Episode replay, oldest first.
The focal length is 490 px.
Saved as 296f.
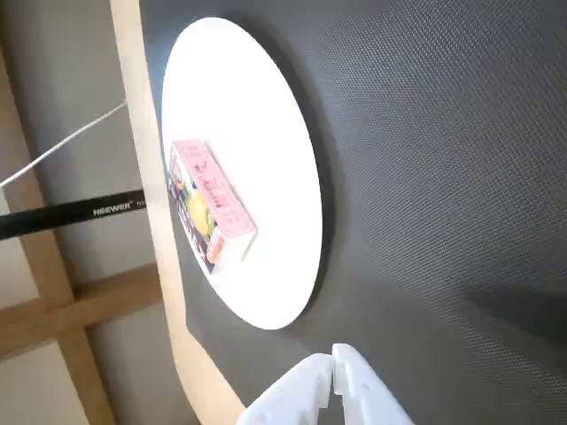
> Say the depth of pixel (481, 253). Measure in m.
0.142 meters
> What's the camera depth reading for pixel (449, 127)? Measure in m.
0.139 meters
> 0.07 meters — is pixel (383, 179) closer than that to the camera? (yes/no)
no
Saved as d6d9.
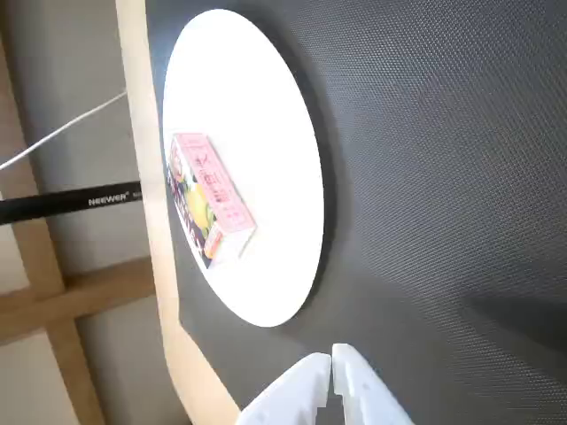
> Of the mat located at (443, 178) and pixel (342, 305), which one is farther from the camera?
pixel (342, 305)
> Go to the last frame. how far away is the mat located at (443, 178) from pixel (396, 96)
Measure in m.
0.028 meters
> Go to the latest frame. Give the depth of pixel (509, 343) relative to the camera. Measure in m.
0.126 meters
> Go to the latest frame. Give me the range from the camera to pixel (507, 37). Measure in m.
0.104 meters
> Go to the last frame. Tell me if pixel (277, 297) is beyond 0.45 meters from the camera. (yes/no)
no
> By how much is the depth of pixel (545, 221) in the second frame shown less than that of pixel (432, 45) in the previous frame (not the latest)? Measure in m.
0.024 meters
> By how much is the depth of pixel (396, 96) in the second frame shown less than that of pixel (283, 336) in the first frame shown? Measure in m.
0.124 meters
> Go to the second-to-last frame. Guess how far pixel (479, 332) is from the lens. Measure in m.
0.150 meters
